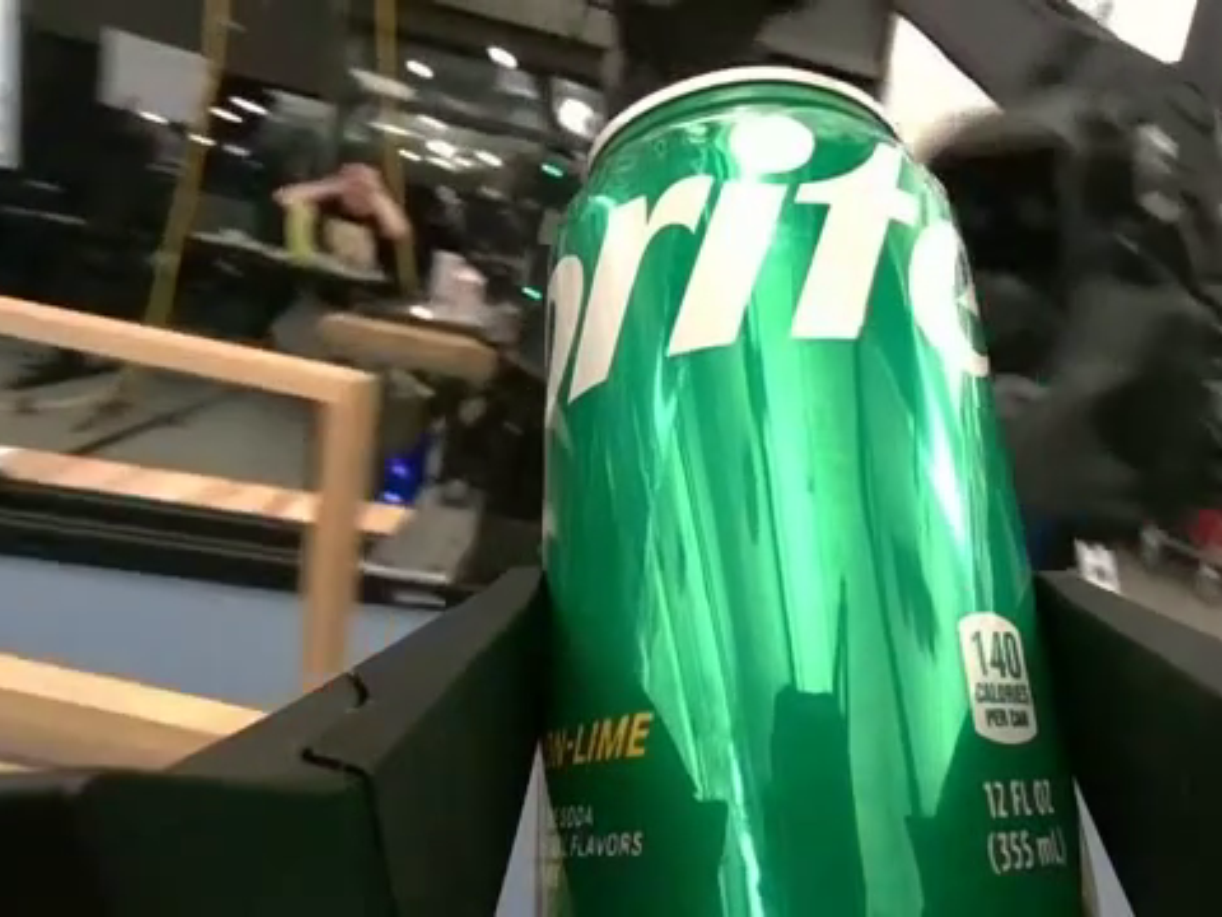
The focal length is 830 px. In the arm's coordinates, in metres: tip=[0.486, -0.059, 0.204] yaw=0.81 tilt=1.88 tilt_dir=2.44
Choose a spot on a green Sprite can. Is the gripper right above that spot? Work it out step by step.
Green Sprite can: at (803, 747)
Spot straight below the gripper: (793, 609)
Error right in the picture ≈ 0.000 m
Error up in the picture ≈ -0.029 m
Picture right, in the arm's axes = (cos(yaw), sin(yaw)) = (cos(0.81), sin(0.81)) = (0.689, 0.724)
Picture up, in the arm's axes = (-sin(yaw), cos(yaw)) = (-0.724, 0.689)
Move = error right × picture right + error up × picture up = 0.000 × (0.689, 0.724) + (-0.029) × (-0.724, 0.689) = (0.021, -0.020) m
Target = tip + move = (0.486, -0.059) + (0.021, -0.020) = (0.507, -0.079) m
Distance to move = √(0.021² + (-0.020)²) = 0.029 m
Lined up (within 0.02 m)? 0.029 ≥ 0.02, so no
